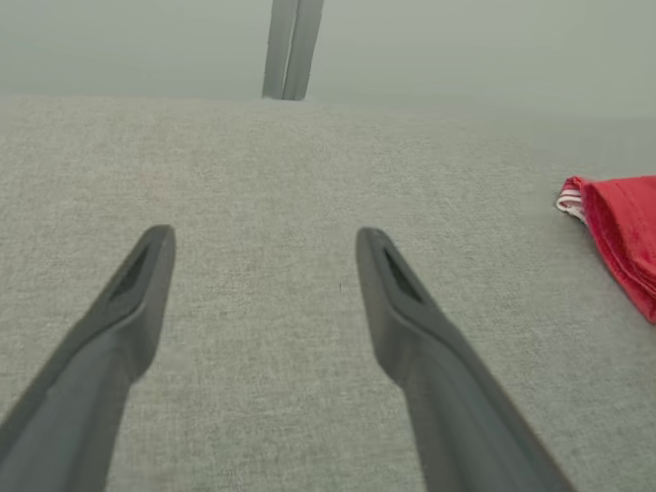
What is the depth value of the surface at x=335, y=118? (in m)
0.419 metres.
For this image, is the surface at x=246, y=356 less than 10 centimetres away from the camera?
No.
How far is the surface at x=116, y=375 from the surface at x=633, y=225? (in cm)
31.4 centimetres.
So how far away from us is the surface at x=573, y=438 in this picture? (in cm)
21.8 centimetres.
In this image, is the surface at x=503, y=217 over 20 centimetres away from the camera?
Yes.
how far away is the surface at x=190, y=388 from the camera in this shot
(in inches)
7.4 inches.
